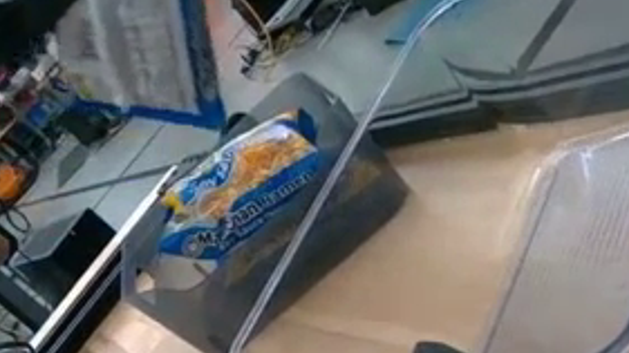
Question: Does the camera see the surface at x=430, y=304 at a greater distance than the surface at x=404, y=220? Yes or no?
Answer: No

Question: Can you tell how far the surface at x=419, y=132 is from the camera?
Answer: 53.0 cm

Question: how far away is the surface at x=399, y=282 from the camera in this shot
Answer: 42.8 cm

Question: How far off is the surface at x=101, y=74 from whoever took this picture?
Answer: 50.1 cm

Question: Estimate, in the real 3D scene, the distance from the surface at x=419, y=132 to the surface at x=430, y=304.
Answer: 16.5 cm

